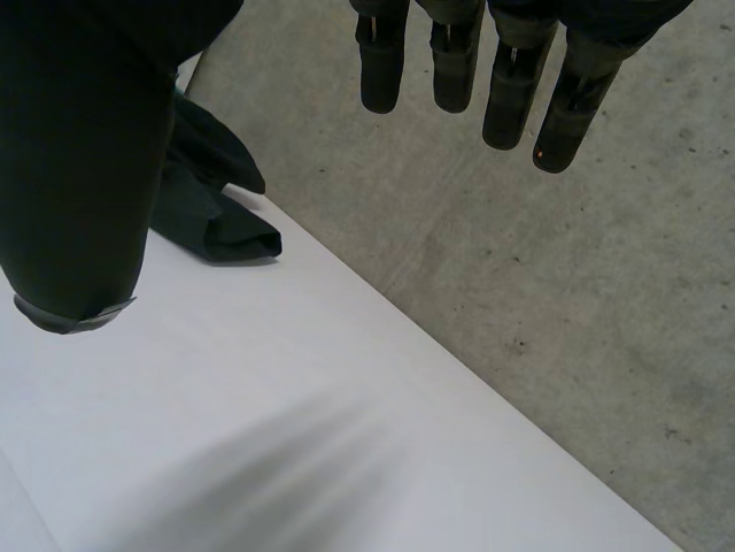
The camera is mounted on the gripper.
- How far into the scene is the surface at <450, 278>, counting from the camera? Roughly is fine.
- It's 67cm away.
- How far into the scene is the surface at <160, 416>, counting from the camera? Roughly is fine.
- It's 28cm away.
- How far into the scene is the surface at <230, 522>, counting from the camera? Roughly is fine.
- It's 25cm away.
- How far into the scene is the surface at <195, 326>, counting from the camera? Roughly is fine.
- It's 38cm away.
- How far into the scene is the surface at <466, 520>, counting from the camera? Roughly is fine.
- It's 36cm away.
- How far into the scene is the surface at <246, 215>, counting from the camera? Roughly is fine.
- It's 56cm away.
